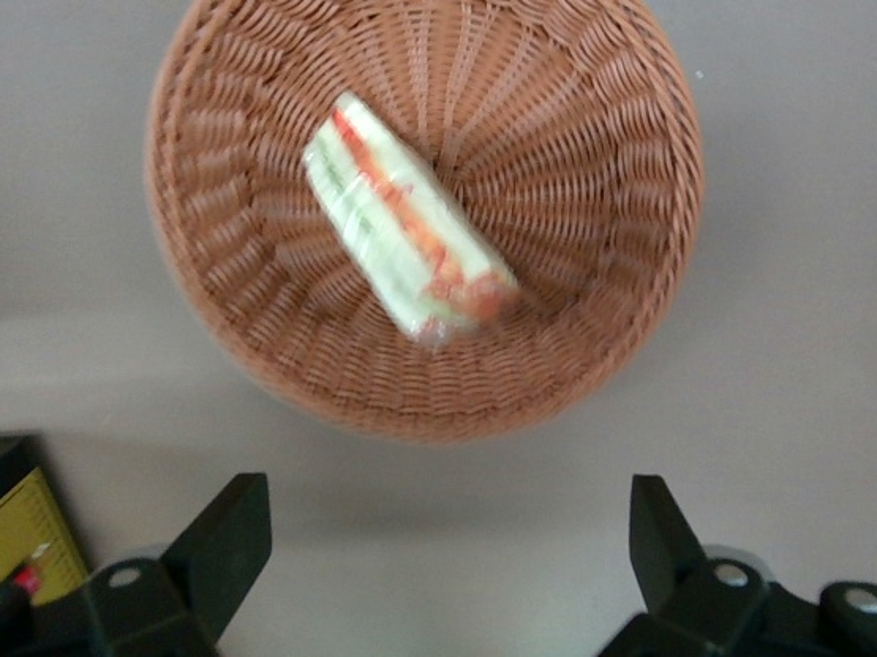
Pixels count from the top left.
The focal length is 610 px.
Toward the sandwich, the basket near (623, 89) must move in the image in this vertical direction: down.
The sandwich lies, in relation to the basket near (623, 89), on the left side of it in the image.
